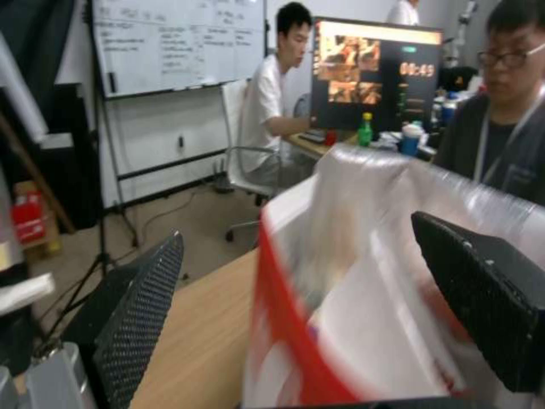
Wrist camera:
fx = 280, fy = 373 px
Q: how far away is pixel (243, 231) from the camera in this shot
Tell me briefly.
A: Pixel (243, 231) has a depth from the camera of 2.141 metres.
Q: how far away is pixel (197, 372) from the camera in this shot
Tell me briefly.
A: Pixel (197, 372) has a depth from the camera of 0.496 metres.
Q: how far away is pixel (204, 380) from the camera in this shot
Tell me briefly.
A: Pixel (204, 380) has a depth from the camera of 0.489 metres.
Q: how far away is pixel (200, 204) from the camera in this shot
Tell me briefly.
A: Pixel (200, 204) has a depth from the camera of 2.305 metres.
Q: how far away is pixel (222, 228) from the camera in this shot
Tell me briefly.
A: Pixel (222, 228) has a depth from the camera of 2.143 metres.
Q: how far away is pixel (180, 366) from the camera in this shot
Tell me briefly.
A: Pixel (180, 366) has a depth from the camera of 0.506 metres.
